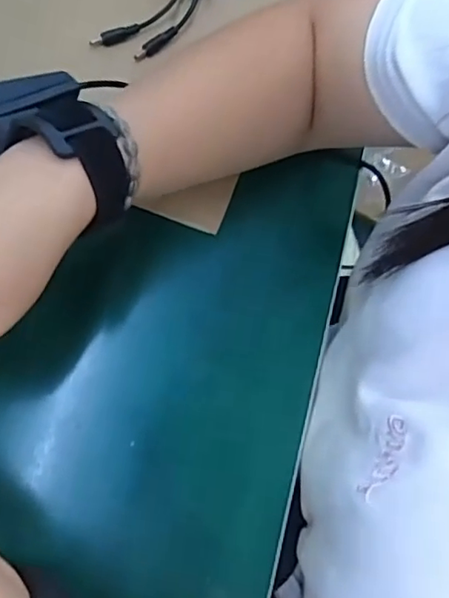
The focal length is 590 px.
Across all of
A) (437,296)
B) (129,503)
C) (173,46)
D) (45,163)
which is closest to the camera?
(45,163)

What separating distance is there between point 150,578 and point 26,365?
13.0 cm

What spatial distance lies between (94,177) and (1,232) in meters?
0.052

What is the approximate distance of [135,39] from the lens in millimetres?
386

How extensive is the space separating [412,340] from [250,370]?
4.42 inches

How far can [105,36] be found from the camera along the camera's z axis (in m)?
0.380

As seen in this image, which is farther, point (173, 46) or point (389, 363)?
point (173, 46)

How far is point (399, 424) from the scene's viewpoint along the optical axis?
25.5 centimetres

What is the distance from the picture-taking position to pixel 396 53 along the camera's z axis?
0.879ft

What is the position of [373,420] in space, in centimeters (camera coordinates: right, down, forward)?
(6.3, 5.3, 27.3)

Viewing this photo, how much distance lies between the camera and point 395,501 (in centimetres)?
23.3

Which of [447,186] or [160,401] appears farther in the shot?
[160,401]

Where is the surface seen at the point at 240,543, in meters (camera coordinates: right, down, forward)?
(0.006, 0.130, 0.324)

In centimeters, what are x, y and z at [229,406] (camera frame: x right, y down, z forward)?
(0.0, 6.2, 34.5)

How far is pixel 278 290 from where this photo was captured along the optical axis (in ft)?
1.175

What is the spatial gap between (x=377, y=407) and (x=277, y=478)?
3.63 inches

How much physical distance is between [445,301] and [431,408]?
0.042m

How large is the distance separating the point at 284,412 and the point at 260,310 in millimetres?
60

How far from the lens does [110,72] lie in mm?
385

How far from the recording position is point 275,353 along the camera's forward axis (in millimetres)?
349

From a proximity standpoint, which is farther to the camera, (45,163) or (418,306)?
(418,306)

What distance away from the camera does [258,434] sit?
34.4 centimetres

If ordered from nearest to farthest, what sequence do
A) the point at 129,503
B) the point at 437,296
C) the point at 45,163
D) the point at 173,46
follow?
1. the point at 45,163
2. the point at 437,296
3. the point at 129,503
4. the point at 173,46
